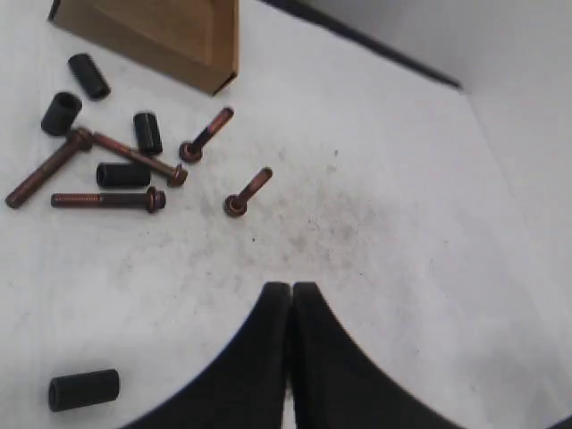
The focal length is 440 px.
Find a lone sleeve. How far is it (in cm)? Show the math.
Pixel: (83, 389)
Edge pixels: (81, 374), (86, 406)
Span in the image = √((86 - 81)² + (406 - 374)²) = 32 px
Actual span ≈ 1.7 cm
Depth = focal length × actual span / span in the image = 440 × 1.7 / 32 = 23.4 cm
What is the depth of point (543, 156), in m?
0.780
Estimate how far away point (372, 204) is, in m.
0.524
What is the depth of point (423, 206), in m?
0.599
